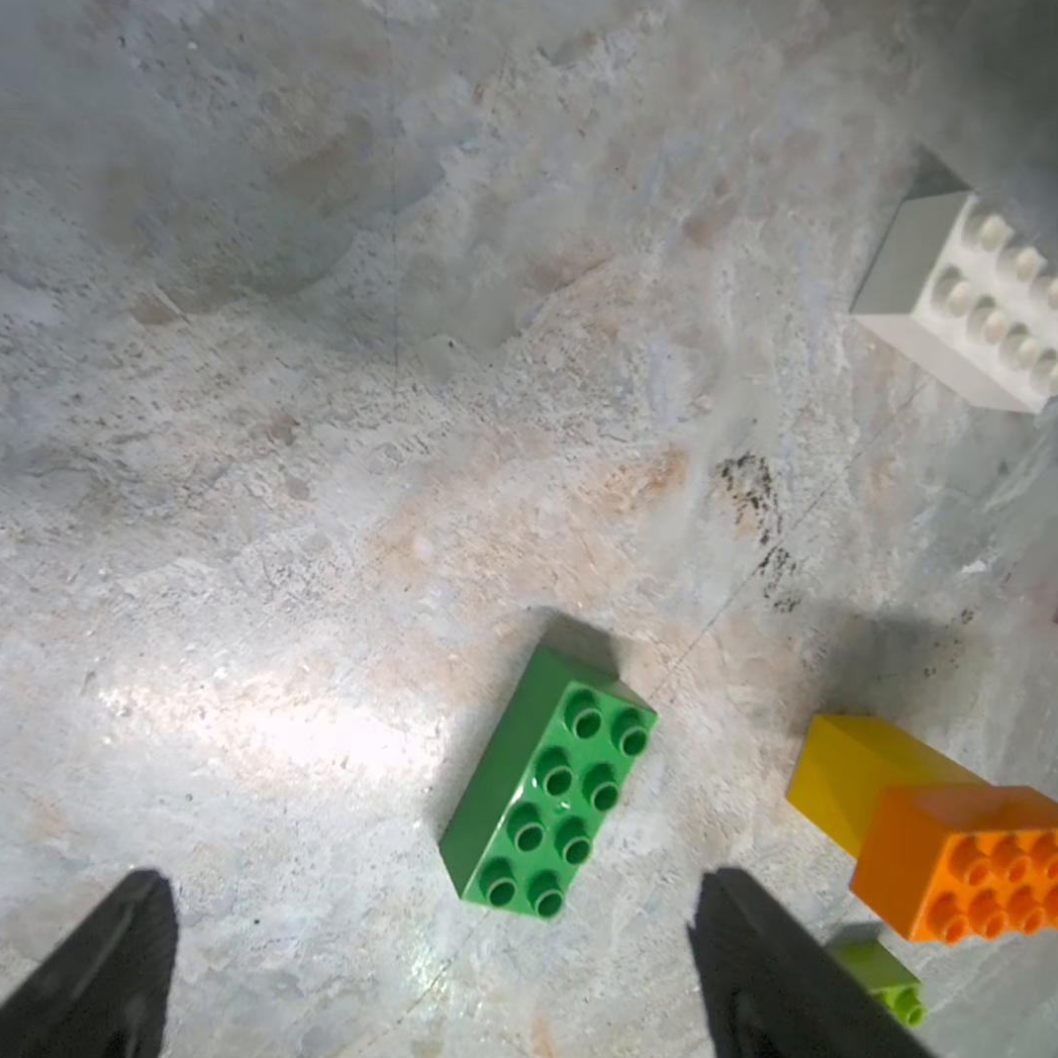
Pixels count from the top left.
Two claims: the dark green brick at pixel (575, 728) is to the left of the yellow brick at pixel (865, 757), or the dark green brick at pixel (575, 728) is to the right of the yellow brick at pixel (865, 757), from the camera's view. Which direction appears in the true claim: left or right?

left

If a reach ended at the dark green brick at pixel (575, 728) instead of the yellow brick at pixel (865, 757), which way must the arm go to fix it, left or right?

right

